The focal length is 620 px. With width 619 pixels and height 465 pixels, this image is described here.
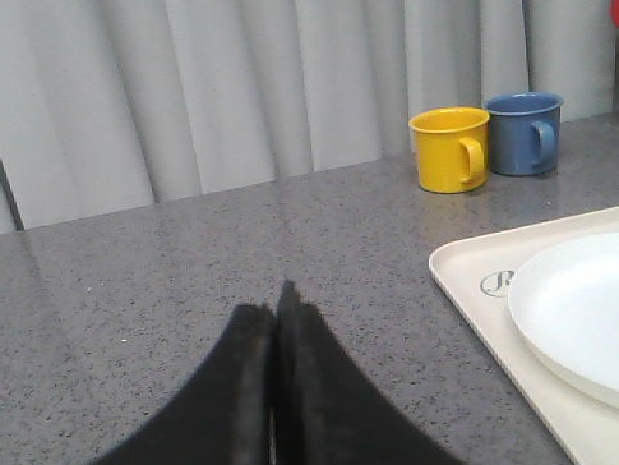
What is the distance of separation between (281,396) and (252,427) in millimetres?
26

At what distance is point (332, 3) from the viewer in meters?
0.68

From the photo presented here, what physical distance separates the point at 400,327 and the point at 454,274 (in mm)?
78

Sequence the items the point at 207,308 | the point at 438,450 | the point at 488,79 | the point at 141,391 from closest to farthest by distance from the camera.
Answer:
the point at 438,450 < the point at 141,391 < the point at 207,308 < the point at 488,79

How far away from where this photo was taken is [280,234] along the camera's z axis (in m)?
0.61

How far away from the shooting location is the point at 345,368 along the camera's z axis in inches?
3.68

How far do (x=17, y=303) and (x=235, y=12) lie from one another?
1.209 feet

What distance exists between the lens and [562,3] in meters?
0.73

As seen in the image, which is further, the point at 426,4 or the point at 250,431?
the point at 426,4

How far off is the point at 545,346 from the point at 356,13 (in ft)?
1.45

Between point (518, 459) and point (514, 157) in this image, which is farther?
point (514, 157)

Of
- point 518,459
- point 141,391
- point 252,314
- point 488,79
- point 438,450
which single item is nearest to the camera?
point 438,450

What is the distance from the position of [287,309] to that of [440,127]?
1.876 ft

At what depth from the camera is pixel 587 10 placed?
73.2 cm

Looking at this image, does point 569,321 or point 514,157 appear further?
point 514,157

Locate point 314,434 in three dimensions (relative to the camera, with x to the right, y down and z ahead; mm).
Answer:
(1, 24, 77)

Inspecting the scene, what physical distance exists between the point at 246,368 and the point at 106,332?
1.393 ft

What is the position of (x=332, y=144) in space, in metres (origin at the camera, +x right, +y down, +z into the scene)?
(0.028, -0.105, 0.748)

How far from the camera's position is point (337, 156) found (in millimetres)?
756

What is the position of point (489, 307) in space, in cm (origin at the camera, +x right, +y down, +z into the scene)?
(12.4, 5.1, 44.4)

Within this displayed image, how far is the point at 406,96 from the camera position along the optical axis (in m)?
0.75

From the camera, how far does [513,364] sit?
37.4 centimetres

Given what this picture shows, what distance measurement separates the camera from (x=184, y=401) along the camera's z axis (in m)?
0.08
